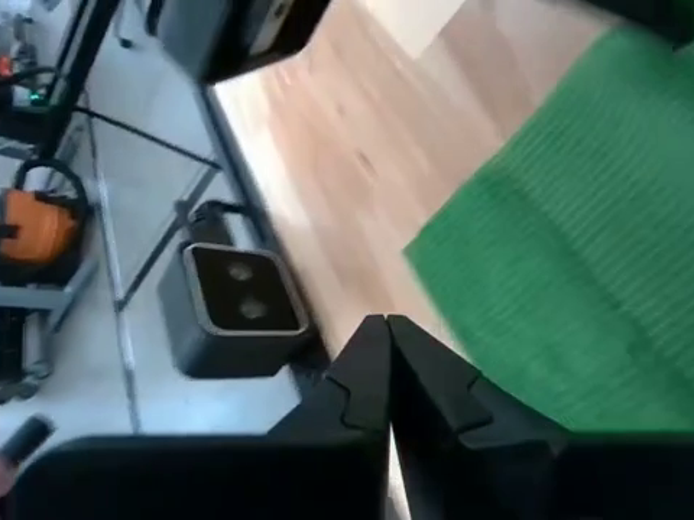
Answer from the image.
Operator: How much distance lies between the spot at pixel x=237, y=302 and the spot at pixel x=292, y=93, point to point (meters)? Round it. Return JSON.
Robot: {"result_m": 0.12}
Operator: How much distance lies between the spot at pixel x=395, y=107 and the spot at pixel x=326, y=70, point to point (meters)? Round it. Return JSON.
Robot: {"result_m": 0.05}
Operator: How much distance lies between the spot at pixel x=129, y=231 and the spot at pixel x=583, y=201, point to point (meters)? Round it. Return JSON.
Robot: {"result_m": 2.51}
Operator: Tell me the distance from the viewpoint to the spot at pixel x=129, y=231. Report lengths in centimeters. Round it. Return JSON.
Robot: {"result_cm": 235}
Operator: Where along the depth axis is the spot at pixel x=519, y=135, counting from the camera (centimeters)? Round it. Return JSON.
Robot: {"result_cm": 14}
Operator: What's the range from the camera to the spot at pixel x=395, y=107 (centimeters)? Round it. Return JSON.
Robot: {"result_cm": 18}
